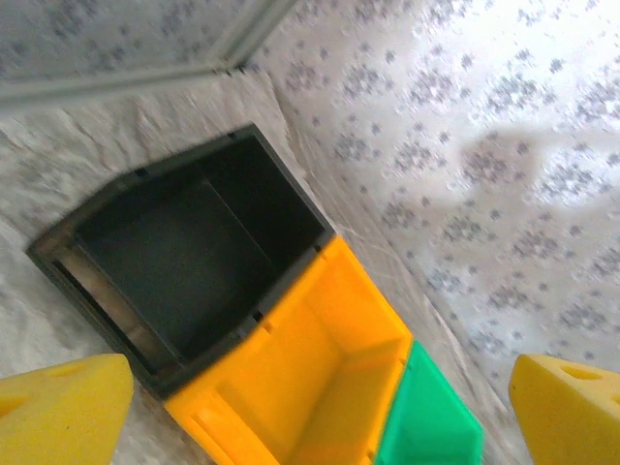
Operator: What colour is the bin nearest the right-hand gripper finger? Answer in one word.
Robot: Green
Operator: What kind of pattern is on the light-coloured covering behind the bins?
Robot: A floral pattern
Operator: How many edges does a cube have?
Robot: 12 edges
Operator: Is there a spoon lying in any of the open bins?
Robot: No, there is no spoon in the bins.
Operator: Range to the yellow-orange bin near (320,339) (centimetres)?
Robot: Roughly 37.5 cm.
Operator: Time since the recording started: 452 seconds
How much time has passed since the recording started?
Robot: 452 seconds
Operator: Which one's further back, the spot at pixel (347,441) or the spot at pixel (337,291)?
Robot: The spot at pixel (337,291).
